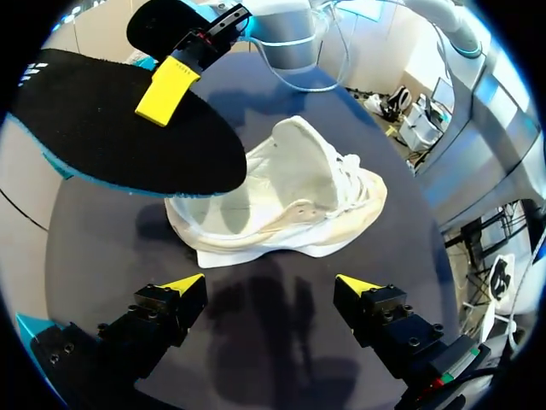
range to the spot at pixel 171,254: 8.6 in.
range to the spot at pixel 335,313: 7.8 in.
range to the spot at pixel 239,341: 7.0 in.
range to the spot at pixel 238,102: 15.3 in.
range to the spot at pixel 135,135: 2.4 in.
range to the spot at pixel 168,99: 2.8 in.
